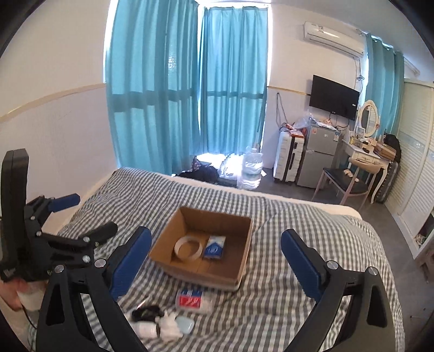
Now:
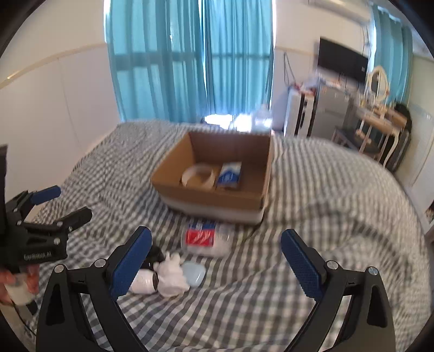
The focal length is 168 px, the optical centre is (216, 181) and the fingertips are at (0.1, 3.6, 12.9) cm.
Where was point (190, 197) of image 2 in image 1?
[181, 272]
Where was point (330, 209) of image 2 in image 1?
[294, 283]
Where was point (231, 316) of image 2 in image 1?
out of view
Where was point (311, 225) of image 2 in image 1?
[277, 294]
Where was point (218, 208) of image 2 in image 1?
[204, 282]
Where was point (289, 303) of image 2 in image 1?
[250, 351]
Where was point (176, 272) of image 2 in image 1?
[173, 326]
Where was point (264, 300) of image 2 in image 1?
[234, 348]
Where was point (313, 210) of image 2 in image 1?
[280, 282]
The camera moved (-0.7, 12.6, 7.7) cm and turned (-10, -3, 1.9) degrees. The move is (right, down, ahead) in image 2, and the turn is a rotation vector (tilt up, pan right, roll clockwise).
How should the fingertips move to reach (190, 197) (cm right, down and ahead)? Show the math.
Same point in image 1: (181, 272)
Lens distortion: too large to triangulate
Depth ≈ 30.8 cm
Right of the camera = (x - centre x) * depth / focal length = (190 - 216) * 30.8 / 168 = -4.8 cm
Down from the camera = (y - centre y) * depth / focal length = (197 - 181) * 30.8 / 168 = 2.9 cm
From the fingertips = (right, down, depth) - fingertips = (-4.8, 2.9, 30.8) - (0.1, 3.6, 12.9) = (-4.9, -0.7, 17.9) cm
Between the fingers? no
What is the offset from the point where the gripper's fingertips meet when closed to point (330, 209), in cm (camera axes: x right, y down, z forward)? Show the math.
Same point in image 1: (294, 283)
Lens distortion: too large to triangulate
Depth ≈ 25.7 cm
Right of the camera ≈ 21.3 cm
Down from the camera ≈ 5.2 cm
From the fingertips = (right, down, depth) - fingertips = (21.3, 5.2, 25.7) - (0.1, 3.6, 12.9) = (21.2, 1.6, 12.8) cm
Between the fingers? no
